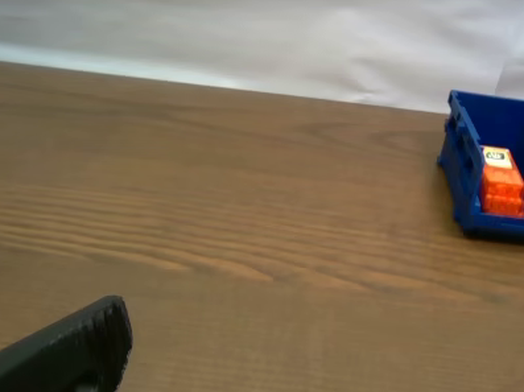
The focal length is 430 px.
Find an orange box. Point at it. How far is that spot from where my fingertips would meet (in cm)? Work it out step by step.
Where the fingertips would meet: pixel (328, 327), depth ≈ 9.6 cm
Orange box: pixel (502, 182), depth ≈ 39.4 cm
Forward = object depth - fingertip depth = 39.4 - 9.6 = 29.8 cm
Right of the fingertips ≈ 16.1 cm
Down from the fingertips ≈ -2.3 cm
Distance = sqrt(forward^2 + right^2 + down^2) = sqrt(29.8^2 + 16.1^2 + (-2.3)^2) = 33.9 cm
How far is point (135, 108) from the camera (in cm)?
53.5
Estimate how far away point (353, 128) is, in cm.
55.3
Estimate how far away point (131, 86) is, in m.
0.592
